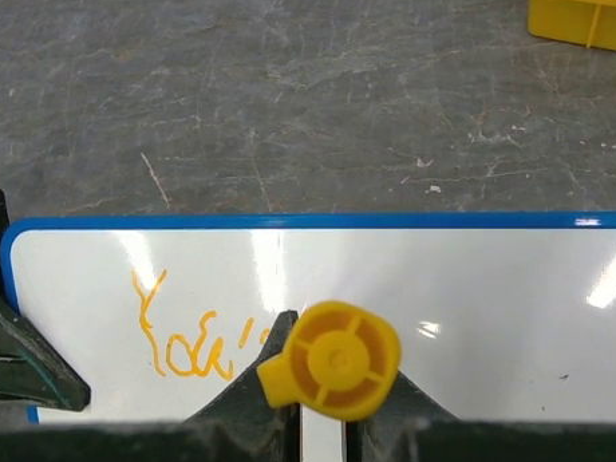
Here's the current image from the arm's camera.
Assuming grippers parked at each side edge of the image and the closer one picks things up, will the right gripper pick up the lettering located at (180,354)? no
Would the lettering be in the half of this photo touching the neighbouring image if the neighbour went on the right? no
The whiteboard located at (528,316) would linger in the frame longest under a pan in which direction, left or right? right
